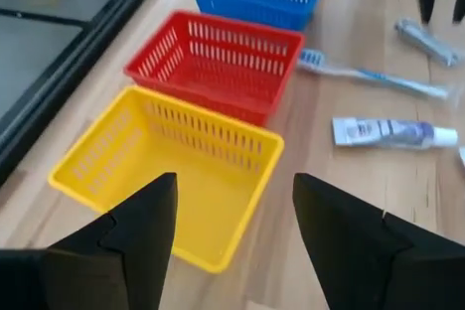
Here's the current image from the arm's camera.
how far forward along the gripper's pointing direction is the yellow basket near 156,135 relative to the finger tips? 206 mm
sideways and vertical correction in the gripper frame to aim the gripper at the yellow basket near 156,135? left 63 mm; down 56 mm
